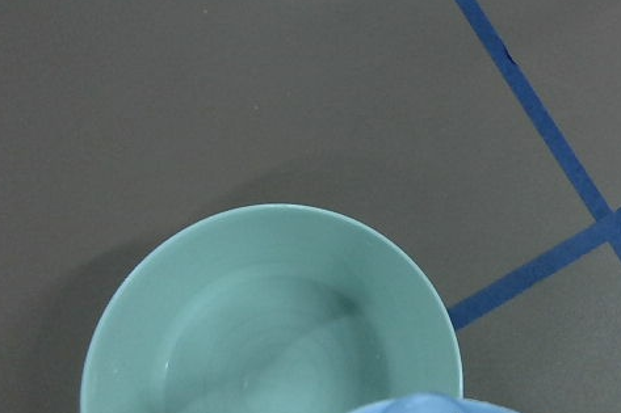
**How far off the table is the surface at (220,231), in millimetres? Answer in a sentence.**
The surface at (220,231) is 38 millimetres above the table.

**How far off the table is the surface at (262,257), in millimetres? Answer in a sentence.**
Measured up from the table, the surface at (262,257) is at 17 millimetres.

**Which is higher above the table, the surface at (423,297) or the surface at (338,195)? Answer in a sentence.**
The one that's higher is the surface at (423,297).

